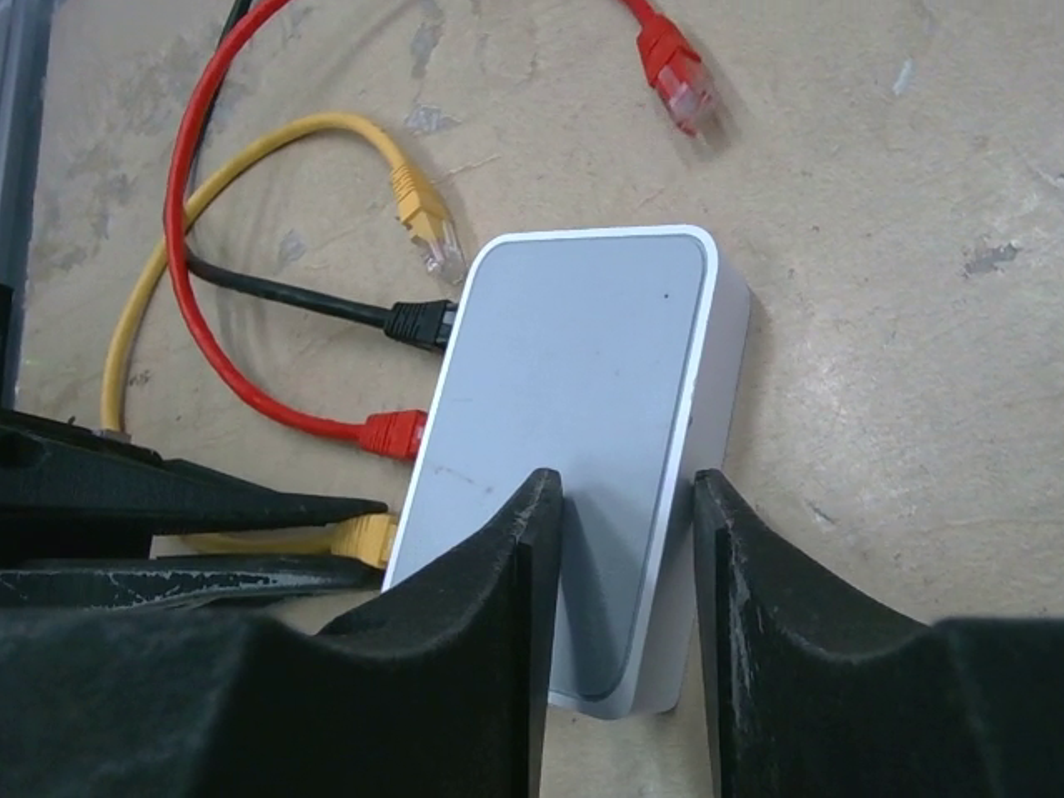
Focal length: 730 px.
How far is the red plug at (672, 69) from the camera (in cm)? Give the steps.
Actual size ≈ 1.4 cm
Endpoints: (650, 84), (696, 54)
Size in pixels = √((696 - 650)² + (84 - 54)²) = 55 px
Distance from the camera = focal length · actual size / size in pixels = 730 · 1.4 / 55 = 18.6 cm
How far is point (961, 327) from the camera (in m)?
0.15
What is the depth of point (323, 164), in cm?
27.1
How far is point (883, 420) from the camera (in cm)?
14.9
